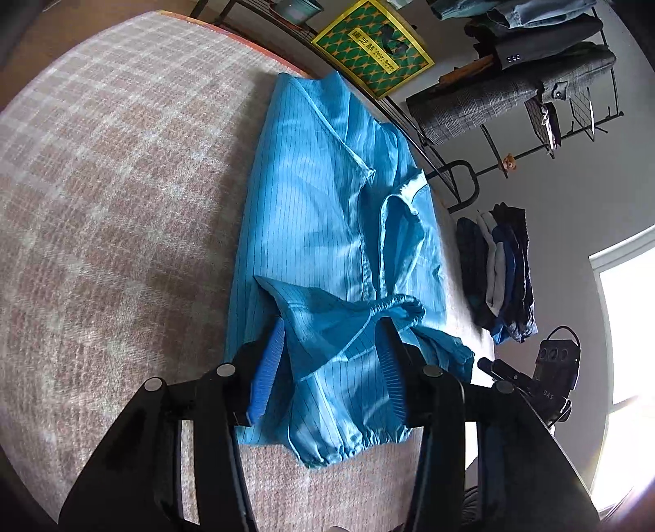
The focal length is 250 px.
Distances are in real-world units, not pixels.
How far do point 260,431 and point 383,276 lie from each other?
0.622ft

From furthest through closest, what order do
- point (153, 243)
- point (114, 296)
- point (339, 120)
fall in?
point (339, 120)
point (153, 243)
point (114, 296)

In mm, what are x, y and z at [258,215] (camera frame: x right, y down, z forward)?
(-50, -30, 173)

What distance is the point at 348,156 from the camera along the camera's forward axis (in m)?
0.270

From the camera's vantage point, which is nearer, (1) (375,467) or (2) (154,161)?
(2) (154,161)

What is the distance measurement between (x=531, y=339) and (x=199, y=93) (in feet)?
4.908

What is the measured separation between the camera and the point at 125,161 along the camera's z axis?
13.3 cm

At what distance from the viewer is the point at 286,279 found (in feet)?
0.569

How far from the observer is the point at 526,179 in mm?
1199

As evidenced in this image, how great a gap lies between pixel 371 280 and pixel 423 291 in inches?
4.51

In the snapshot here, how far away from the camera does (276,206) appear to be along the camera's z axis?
0.610 feet

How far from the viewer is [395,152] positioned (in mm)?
373

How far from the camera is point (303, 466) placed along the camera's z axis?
14.6cm

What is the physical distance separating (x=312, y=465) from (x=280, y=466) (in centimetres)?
4.6

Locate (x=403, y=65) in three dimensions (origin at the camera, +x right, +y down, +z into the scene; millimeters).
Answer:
(253, -649, 638)

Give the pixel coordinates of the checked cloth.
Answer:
(102, 184)

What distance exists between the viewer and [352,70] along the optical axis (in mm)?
684

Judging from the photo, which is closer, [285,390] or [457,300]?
[285,390]
